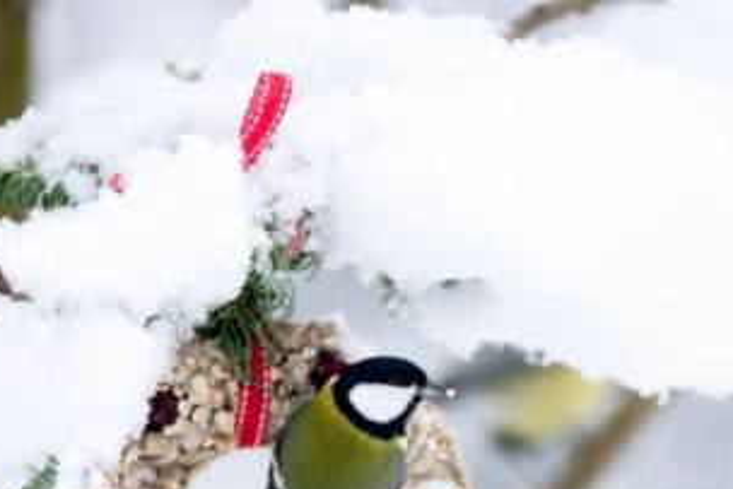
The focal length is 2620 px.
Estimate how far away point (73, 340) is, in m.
0.791
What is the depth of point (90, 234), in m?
0.801
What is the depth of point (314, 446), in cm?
87.6
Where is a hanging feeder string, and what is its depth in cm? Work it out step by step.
Position in the image: (249, 155)
Endpoints: (254, 444), (268, 73)
Span in the image = √((268 − 254)² + (444 − 73)²) = 371 px
Real span ≈ 11.9 cm
Distance from the camera = focal length × real span ÷ span in the image = 2620 × 11.9 ÷ 371 = 84.0 cm
